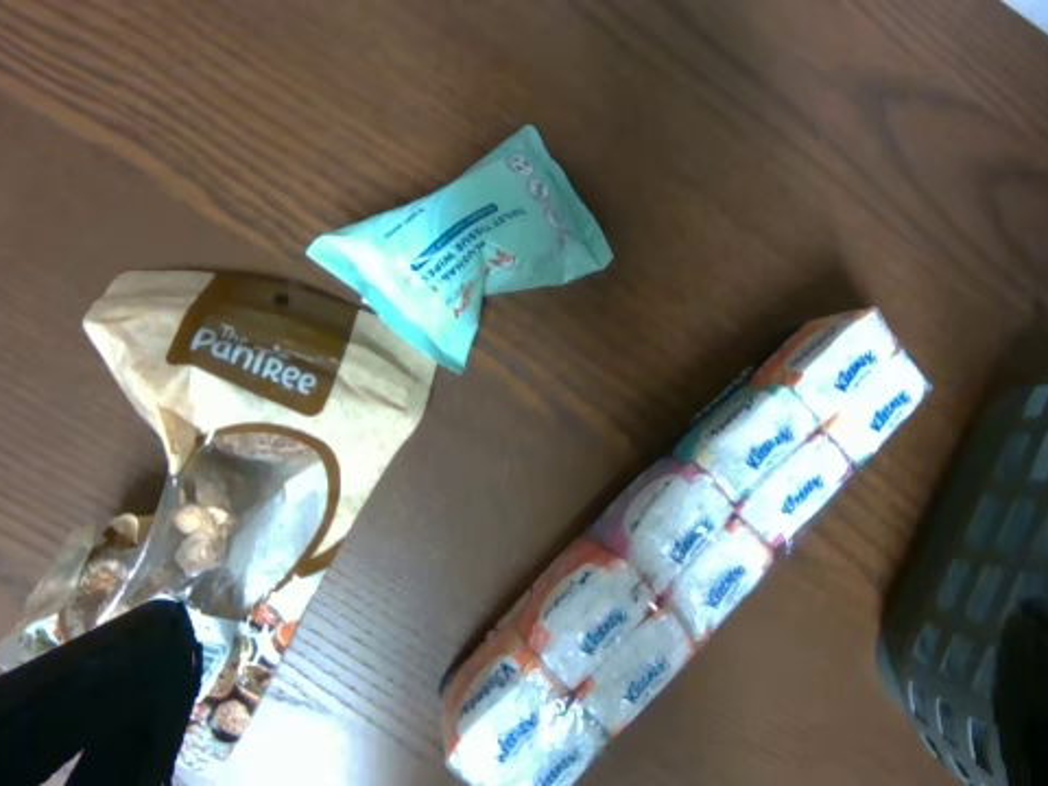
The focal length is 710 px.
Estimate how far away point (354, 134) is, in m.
0.361
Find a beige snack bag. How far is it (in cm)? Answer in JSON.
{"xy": [274, 380], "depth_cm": 31.1}
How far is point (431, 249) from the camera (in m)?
0.318
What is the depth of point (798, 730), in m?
0.385
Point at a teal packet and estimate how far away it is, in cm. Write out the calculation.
Position in the image: (501, 236)
Endpoints: (378, 311), (571, 186)
Size in pixels = √((571 − 378)² + (311 − 186)²) = 230 px
Real size ≈ 11.5 cm
Distance from the camera = focal length × real size / size in pixels = 710 × 11.5 / 230 = 35.5 cm
